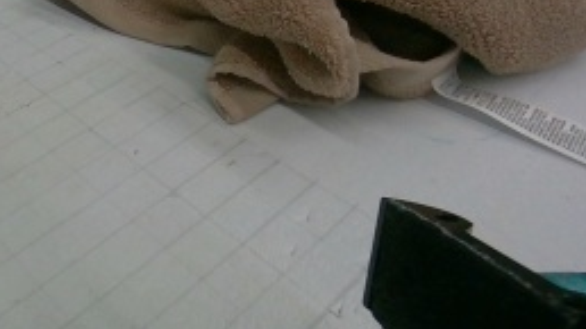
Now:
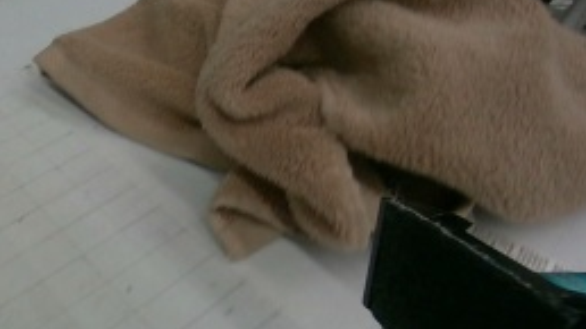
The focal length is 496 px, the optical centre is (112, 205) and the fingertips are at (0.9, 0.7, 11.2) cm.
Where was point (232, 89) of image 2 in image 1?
out of view
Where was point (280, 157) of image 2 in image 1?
[272, 8]
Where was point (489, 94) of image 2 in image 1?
out of view
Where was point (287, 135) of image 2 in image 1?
out of view
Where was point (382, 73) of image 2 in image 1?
out of view
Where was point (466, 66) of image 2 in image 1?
out of view
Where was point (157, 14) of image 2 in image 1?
out of view
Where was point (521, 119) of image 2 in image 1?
out of view
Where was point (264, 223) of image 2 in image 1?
[260, 87]
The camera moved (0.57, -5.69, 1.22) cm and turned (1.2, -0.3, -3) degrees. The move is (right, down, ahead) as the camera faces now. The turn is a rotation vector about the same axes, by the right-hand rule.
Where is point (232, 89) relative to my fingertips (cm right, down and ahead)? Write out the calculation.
In image 1: out of view, so can't triangulate
Depth by eye ≈ 21.0 cm
Right of the camera = (x - centre x) · depth / focal length = (232 - 112) · 21.0 / 496 = 5.1 cm
Down from the camera = (y - centre y) · depth / focal length = (89 - 205) · 21.0 / 496 = -4.9 cm
From the fingertips = (right, down, depth) - fingertips = (5.1, -4.9, 21.0) - (0.9, 0.7, 11.2) = (4.2, -5.6, 9.8) cm
Between the fingers? no
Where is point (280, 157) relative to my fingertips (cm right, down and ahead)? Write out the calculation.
In image 1: (272, 8)
Lens distortion: small
Without the rotation = (272, 8) rotated by (-1.2, 0.3, 3) degrees = (283, 28)
Shift in y = 28 - 157 = -129 px
Pixels from centre = 28 - 205 = -177 px
Depth = (focal length · move down - pixels from centre · move ahead) / shift = (496 · (-5.69) - (-177) · 1.22) / (-129) = (-2822.24 - (-215.94)) / (-129) = -2606.3 / (-129) = 20.2 cm
Right of the camera = (x - centre x) · depth / focal length = (280 - 112) · 20.2 / 496 = 6.8 cm
Down from the camera = (y - centre y) · depth / focal length = (157 - 205) · 20.2 / 496 = -2.0 cm
From the fingertips = (right, down, depth) - fingertips = (6.8, -2.0, 20.2) - (0.9, 0.7, 11.2) = (5.9, -2.7, 9.0) cm
Between the fingers? no
